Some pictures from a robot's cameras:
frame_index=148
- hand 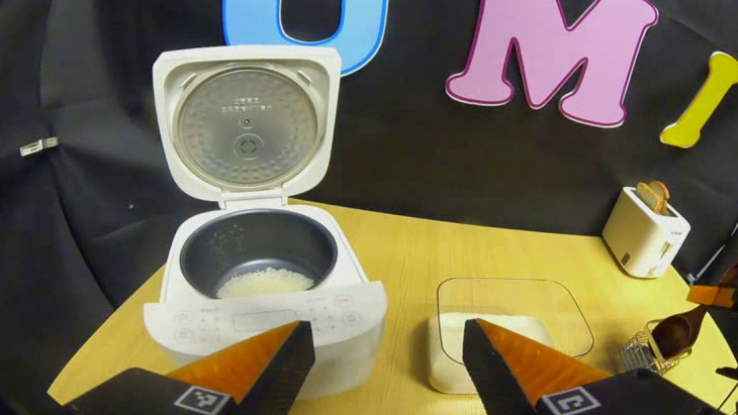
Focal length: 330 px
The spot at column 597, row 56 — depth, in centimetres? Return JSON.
{"estimate_cm": 38.3}
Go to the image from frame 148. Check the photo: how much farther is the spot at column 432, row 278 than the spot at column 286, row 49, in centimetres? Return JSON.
{"estimate_cm": 23.6}
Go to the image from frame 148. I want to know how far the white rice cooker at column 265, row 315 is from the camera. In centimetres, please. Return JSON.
{"estimate_cm": 25.0}
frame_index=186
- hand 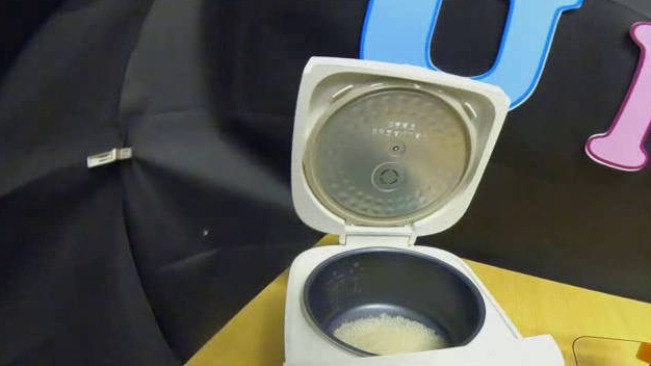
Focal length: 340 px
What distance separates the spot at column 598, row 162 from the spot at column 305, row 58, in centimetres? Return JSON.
{"estimate_cm": 55.0}
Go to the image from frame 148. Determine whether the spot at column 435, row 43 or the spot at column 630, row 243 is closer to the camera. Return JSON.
{"estimate": "spot at column 435, row 43"}
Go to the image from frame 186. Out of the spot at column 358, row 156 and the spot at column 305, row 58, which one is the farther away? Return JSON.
{"estimate": "spot at column 305, row 58"}
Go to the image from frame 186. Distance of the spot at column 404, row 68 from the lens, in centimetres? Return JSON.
{"estimate_cm": 34.8}
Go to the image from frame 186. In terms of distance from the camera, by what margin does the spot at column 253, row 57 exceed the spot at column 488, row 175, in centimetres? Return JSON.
{"estimate_cm": 9.4}
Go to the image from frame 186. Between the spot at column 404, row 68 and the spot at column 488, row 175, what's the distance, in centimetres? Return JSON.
{"estimate_cm": 29.9}
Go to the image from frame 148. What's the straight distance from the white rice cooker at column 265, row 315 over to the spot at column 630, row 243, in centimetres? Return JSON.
{"estimate_cm": 74.3}
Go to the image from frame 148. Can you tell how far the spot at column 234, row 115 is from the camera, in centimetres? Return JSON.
{"estimate_cm": 38.7}
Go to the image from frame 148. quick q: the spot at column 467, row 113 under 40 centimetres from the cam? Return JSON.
{"estimate": false}
